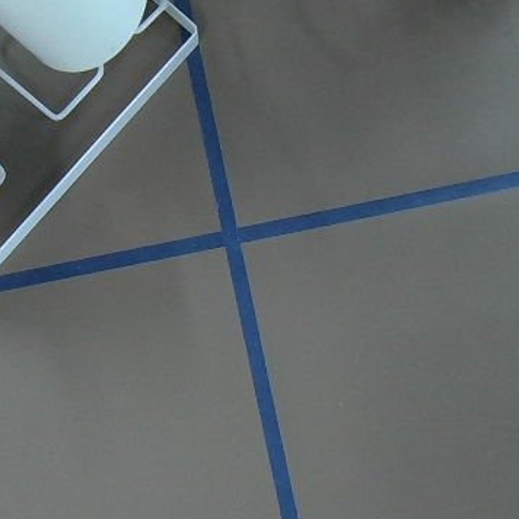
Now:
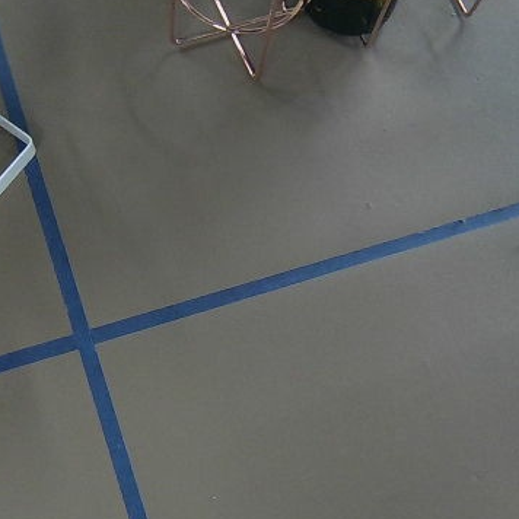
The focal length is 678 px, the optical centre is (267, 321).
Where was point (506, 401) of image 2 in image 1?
out of view
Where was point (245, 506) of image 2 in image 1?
[371, 416]
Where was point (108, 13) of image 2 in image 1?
out of view
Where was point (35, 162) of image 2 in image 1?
[197, 53]
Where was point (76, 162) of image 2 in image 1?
[237, 56]
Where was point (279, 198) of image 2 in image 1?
[440, 109]
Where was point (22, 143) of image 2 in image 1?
[187, 32]
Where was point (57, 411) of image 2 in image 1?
[201, 304]
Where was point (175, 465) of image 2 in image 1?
[307, 368]
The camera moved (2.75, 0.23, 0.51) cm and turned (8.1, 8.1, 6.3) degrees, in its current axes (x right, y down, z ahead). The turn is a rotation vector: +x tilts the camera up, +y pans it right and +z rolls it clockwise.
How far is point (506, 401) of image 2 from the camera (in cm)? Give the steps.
In image 1: out of view, so can't triangulate
Depth by eye ≈ 44.7 cm
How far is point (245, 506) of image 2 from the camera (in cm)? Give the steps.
In image 1: (371, 416)
Lens distortion: small
Corrected for the turn = (371, 416) rotated by (-8.1, -8.1, -6.3) degrees = (291, 507)
Shift in x = 291 - 245 = 46 px
Pixels from centre = 291 - 267 = 24 px
Depth = (focal length * move right - pixels from centre * move ahead) / shift = (678 * 2.75 - 24 * 0.51) / 46 = (1864.5 - 12.24) / 46 = 1852.26 / 46 = 40.3 cm
